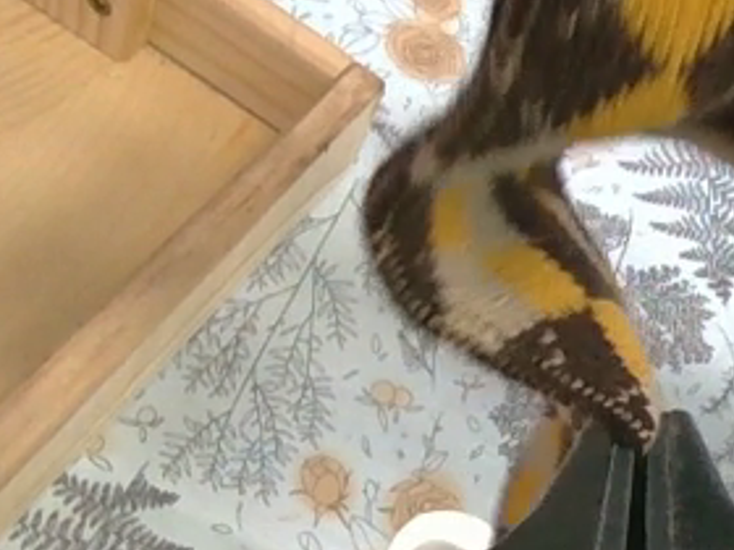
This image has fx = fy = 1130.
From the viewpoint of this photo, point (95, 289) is 441 millimetres away.
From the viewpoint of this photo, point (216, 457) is 421 millimetres away.
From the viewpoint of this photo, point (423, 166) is 123 millimetres away.
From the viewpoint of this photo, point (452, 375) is 464 millimetres away.
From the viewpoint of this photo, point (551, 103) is 112 millimetres away.
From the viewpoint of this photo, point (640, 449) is 120 millimetres away.
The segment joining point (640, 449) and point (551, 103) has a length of 39 millimetres.
